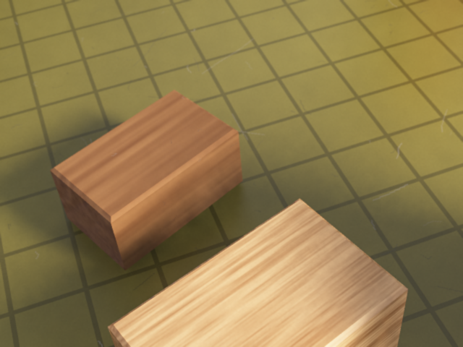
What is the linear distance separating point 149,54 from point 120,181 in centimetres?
11.4

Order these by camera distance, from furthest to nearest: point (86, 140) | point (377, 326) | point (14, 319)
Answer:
point (86, 140) > point (14, 319) > point (377, 326)

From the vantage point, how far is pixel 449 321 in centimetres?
23.3

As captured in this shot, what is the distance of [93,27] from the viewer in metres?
0.363

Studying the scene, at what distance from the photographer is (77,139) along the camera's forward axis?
1.004 feet

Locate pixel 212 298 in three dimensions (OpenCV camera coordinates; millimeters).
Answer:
(-5, 33, 188)

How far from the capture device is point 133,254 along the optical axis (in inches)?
9.97

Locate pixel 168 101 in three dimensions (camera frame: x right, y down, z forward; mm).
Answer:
(-24, -28, 274)

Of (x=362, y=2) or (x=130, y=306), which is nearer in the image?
(x=130, y=306)

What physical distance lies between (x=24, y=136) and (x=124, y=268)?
0.299 feet

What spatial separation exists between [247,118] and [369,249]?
0.084 meters

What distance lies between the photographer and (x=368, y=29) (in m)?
0.345

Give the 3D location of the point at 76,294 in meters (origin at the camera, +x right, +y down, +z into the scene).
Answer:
(-0.054, 0.042, 0.251)

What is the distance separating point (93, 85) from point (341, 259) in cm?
17.8

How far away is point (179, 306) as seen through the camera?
187 millimetres

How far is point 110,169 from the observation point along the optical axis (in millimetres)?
251

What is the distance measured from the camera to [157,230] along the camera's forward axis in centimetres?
25.6

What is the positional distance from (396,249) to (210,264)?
3.44 inches

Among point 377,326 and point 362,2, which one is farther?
point 362,2

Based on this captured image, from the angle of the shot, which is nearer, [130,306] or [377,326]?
[377,326]

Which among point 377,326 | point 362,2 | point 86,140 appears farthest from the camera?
point 362,2

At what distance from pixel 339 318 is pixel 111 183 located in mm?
100

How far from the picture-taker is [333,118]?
304 mm
